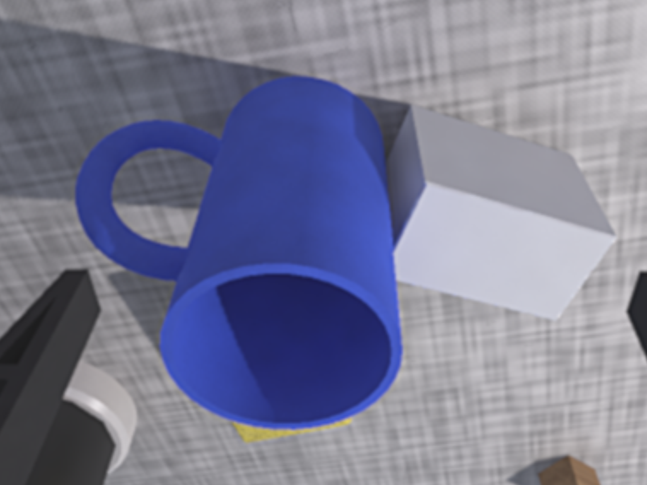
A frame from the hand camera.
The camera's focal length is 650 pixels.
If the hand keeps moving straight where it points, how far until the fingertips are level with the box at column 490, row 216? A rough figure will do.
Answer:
87 millimetres
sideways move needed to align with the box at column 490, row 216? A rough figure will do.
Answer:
42 millimetres right
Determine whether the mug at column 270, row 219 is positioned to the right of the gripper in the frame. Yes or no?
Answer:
no
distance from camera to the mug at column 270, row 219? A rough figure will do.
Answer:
174 millimetres
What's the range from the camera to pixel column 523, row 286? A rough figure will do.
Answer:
237 millimetres
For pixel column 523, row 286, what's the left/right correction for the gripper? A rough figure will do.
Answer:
58 millimetres right
